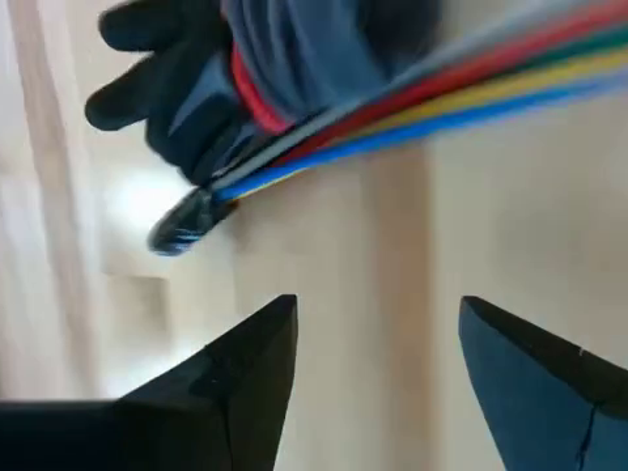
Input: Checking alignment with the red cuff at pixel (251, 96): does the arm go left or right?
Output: left
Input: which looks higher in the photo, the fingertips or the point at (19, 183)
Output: the point at (19, 183)
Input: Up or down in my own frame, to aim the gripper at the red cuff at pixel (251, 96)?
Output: up
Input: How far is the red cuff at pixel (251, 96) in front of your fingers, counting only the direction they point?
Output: 42 millimeters
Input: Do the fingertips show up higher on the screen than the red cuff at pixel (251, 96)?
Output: no
